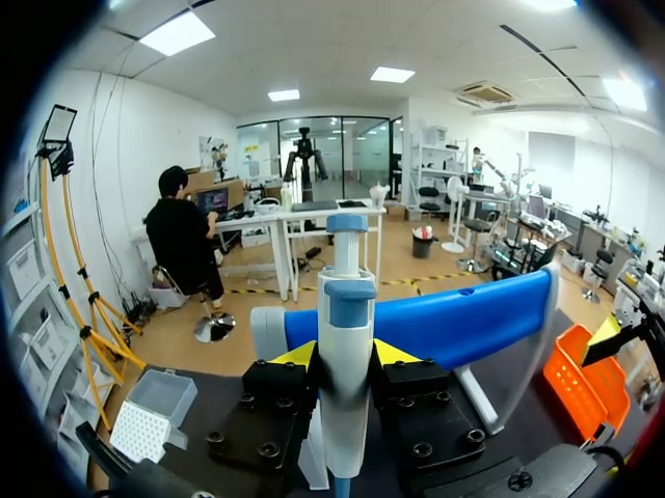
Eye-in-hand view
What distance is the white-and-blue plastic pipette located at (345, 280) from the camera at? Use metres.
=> ~0.09 m
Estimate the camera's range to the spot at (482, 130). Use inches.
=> ~148 in
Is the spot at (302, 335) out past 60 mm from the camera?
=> yes
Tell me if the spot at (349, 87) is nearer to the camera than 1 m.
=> no
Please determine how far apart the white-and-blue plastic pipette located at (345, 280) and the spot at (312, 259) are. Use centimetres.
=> ~253 cm
